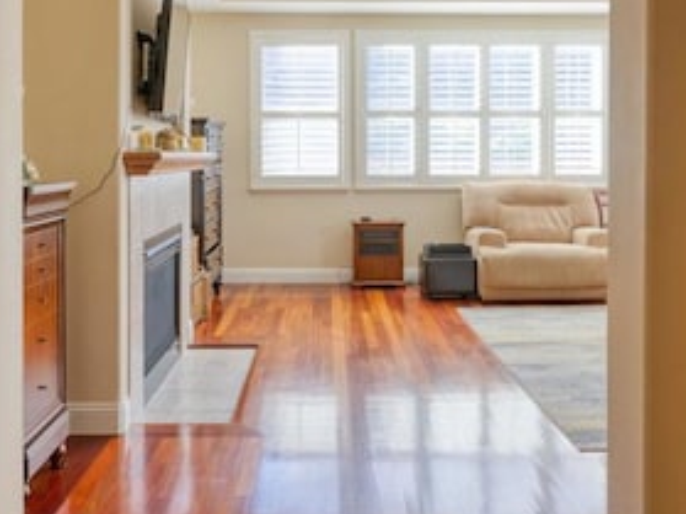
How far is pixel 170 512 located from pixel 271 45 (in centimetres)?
585

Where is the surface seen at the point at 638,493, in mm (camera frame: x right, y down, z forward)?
(758, 598, 2262)

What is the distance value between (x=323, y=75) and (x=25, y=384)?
565 centimetres

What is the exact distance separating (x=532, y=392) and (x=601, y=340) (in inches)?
58.5

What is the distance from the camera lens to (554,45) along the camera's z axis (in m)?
8.27

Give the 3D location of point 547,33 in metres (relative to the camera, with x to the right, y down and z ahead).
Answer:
(2.03, -2.23, 8.23)

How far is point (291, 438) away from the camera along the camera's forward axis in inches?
152

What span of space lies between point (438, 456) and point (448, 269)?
3.92m

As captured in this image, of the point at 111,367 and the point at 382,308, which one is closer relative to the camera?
the point at 111,367

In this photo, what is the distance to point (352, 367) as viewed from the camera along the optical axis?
16.8 ft

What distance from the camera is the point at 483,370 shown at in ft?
16.7

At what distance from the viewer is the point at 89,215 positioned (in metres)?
3.78

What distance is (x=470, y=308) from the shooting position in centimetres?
704

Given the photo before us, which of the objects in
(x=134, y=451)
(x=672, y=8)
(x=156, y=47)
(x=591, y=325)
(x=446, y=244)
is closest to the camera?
(x=672, y=8)

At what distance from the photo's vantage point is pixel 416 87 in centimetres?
826

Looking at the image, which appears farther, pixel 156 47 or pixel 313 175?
pixel 313 175

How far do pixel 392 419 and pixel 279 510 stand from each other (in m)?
1.13

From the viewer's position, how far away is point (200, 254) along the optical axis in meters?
6.73

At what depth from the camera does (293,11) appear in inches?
315

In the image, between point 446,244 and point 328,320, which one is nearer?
point 328,320

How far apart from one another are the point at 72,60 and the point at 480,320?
3850mm

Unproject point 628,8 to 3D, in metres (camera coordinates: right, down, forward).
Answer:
(0.76, -0.67, 2.21)

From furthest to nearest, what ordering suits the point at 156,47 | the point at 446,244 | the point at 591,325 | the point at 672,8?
the point at 446,244 > the point at 591,325 > the point at 156,47 > the point at 672,8
